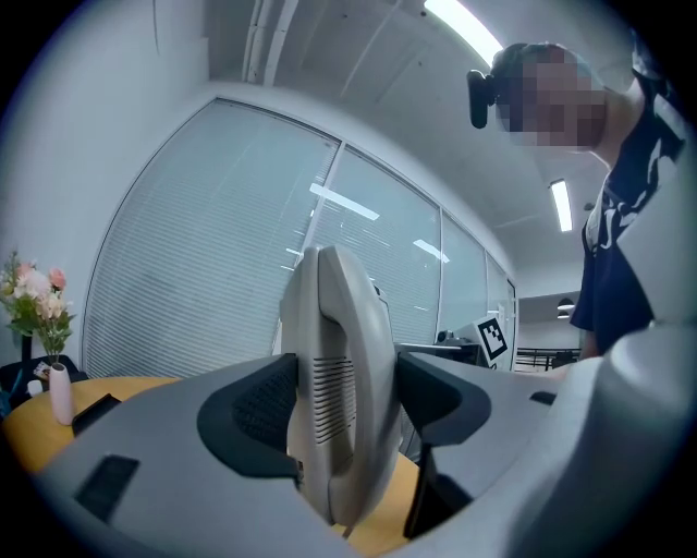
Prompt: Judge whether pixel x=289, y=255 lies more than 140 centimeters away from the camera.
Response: nope

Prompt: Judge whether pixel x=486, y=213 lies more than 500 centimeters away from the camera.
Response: nope

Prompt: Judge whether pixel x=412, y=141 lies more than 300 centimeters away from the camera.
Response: nope

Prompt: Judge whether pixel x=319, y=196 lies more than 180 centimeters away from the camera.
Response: nope

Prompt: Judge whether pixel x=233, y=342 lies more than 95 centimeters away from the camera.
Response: nope

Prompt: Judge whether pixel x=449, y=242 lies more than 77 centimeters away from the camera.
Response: yep

